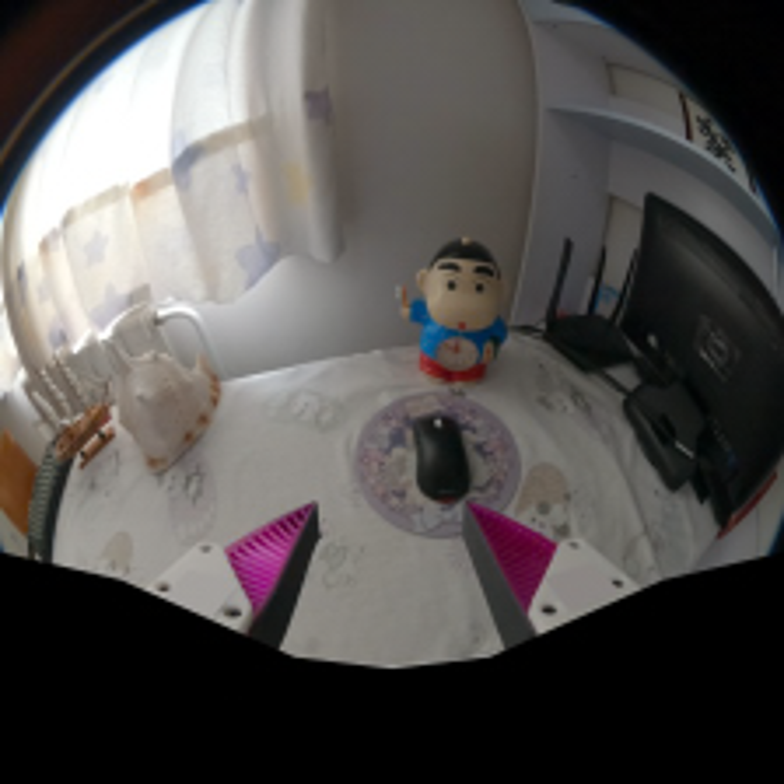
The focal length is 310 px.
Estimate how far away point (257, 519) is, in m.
0.336
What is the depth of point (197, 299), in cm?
52.2
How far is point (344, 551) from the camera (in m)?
0.317
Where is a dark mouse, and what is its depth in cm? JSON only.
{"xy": [442, 460], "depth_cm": 36.2}
